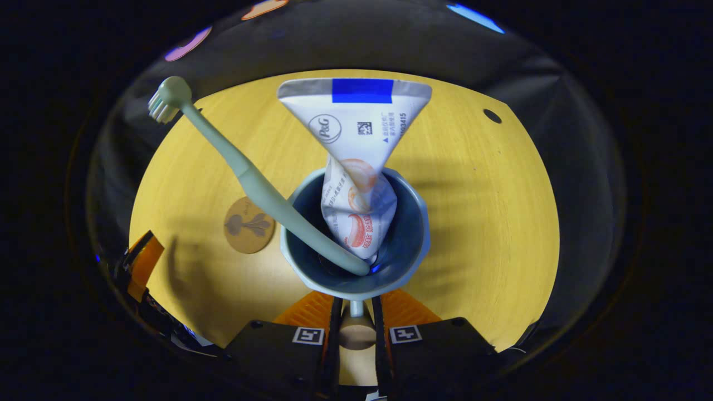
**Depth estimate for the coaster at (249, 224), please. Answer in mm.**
about 187mm

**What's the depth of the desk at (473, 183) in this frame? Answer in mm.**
about 209mm

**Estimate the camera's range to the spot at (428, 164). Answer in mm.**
about 215mm

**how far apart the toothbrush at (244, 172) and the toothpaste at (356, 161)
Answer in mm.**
about 43mm

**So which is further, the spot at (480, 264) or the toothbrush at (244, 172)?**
the spot at (480, 264)

